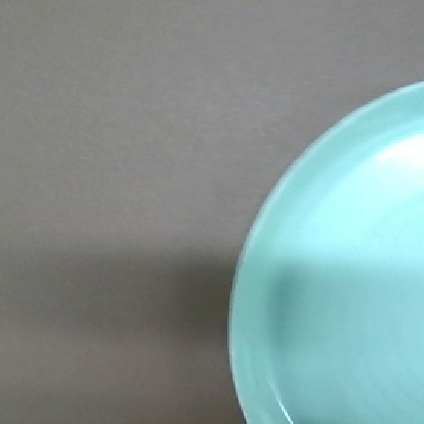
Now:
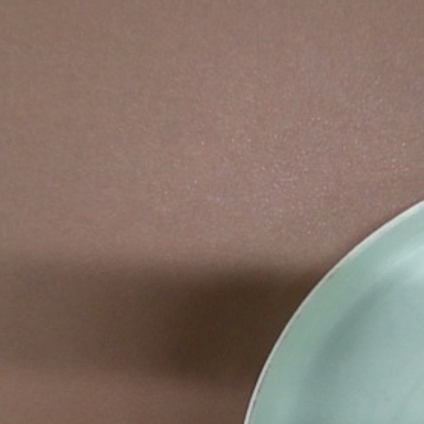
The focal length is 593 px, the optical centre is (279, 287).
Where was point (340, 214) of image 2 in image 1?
[305, 121]
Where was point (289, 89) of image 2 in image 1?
[265, 25]
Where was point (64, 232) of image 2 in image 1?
[98, 138]
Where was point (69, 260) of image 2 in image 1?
[102, 158]
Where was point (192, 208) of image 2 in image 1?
[194, 117]
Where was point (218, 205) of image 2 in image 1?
[213, 115]
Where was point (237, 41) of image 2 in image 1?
out of view
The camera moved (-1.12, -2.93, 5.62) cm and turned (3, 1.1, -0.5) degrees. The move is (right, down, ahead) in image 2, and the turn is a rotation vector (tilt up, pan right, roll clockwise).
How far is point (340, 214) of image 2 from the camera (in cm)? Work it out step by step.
In image 1: (305, 121)
Lens distortion: small
Corrected for the turn = (305, 121) rotated by (-3, -1.1, 0.5) degrees = (295, 154)
Disparity in y = 154 - 214 = -60 px
Pixels from centre = 154 - 287 = -133 px
Depth = (focal length × move down - pixels from centre × move ahead) / disparity = (593 × (-2.93) - (-133) × 5.62) / (-60) = (-1737.49 - (-747.46)) / (-60) = -990.03 / (-60) = 16.5 cm
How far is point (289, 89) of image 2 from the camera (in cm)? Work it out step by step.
In image 1: (265, 25)
Lens distortion: small
Corrected for the turn = (265, 25) rotated by (-3, -1.1, 0.5) degrees = (256, 61)
Disparity in x = 256 - 289 = -33 px
Pixels from centre = 256 - 279 = -23 px
Depth = (focal length × move right - pixels from centre × move ahead) / disparity = (593 × (-1.12) - (-23) × 5.62) / (-33) = (-664.16 - (-129.26)) / (-33) = -534.9 / (-33) = 16.2 cm
